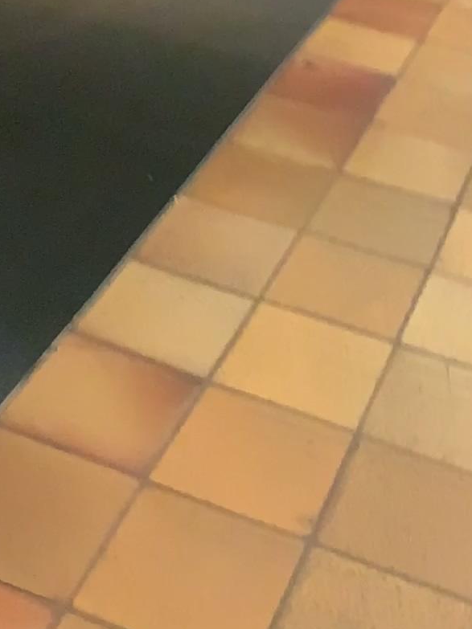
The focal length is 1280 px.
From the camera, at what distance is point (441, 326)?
223cm

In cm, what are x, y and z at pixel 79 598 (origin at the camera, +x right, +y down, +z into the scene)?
(-20, 36, 169)

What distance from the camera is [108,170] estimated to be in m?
2.51

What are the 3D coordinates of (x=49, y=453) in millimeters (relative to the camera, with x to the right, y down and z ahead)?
(-272, 201, 1883)

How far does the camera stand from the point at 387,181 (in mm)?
2588

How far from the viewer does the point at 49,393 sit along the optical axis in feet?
6.52

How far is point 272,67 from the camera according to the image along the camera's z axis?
2939 millimetres

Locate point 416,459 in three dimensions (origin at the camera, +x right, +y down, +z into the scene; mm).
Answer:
(269, 214, 1958)

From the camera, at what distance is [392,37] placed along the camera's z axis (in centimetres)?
313

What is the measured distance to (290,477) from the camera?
1.90 meters

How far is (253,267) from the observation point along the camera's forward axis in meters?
2.31

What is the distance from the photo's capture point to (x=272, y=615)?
1699 millimetres
